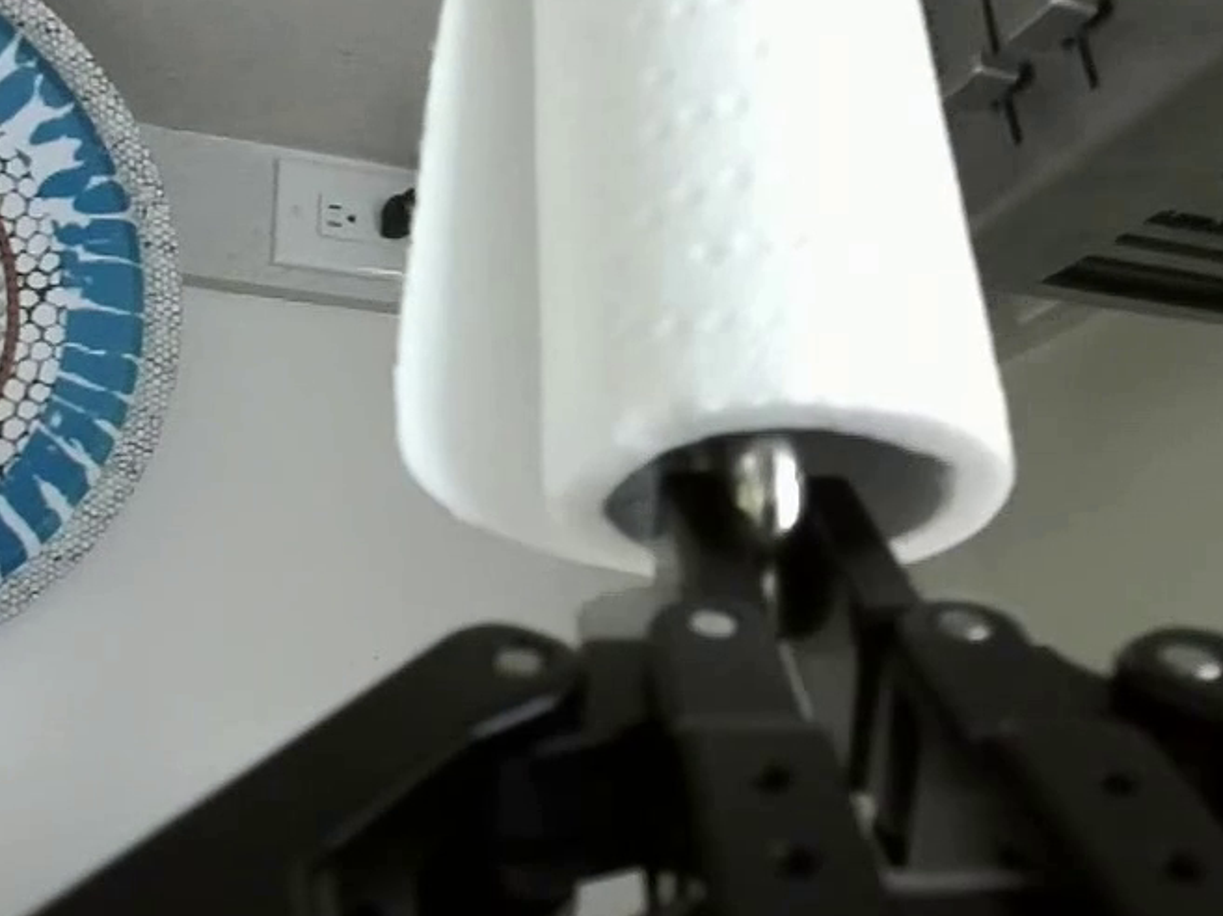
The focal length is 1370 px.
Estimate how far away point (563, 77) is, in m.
0.18
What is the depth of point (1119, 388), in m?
0.92
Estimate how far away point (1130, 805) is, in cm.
9.4
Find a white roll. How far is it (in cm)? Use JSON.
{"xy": [693, 280], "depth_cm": 16.0}
